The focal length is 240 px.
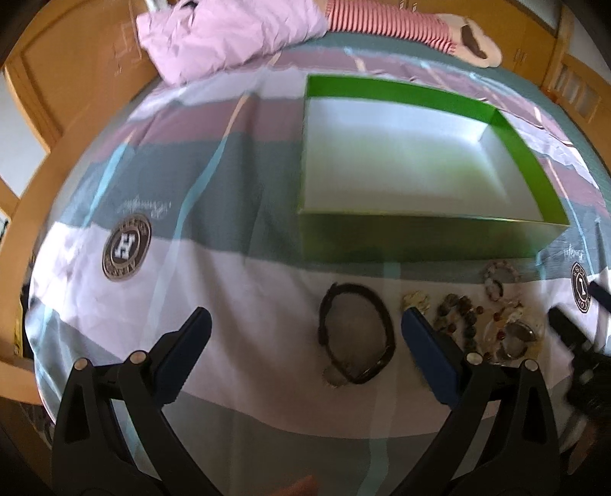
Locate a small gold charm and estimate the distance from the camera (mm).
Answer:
[414,300], 171 mm

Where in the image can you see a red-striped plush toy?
(401, 23)

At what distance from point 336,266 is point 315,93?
0.688 feet

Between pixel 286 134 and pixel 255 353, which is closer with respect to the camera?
pixel 255 353

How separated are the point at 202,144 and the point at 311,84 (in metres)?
0.163

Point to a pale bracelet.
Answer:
(496, 275)

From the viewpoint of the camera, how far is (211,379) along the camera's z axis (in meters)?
0.149

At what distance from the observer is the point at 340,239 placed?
0.158m

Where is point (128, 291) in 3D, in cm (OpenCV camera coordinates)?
(-17.9, 4.9, 18.5)

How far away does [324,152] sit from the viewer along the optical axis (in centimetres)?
25.4

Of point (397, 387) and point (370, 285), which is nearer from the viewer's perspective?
point (397, 387)

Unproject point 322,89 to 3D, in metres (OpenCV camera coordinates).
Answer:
(0.021, -0.185, 0.241)

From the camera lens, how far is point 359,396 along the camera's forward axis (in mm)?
142

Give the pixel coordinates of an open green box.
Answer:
(420, 237)

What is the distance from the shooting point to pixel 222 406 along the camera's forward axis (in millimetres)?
139

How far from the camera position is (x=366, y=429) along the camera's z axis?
0.128 m

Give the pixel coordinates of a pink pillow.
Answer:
(228, 34)

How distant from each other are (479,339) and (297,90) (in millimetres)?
426

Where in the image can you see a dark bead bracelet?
[458,316]

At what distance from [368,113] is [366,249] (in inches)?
7.93

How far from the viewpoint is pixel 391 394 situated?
14.1 cm

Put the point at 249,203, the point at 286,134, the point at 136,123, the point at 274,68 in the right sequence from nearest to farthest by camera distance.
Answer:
the point at 249,203 → the point at 286,134 → the point at 136,123 → the point at 274,68

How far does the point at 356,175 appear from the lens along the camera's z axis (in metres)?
0.237
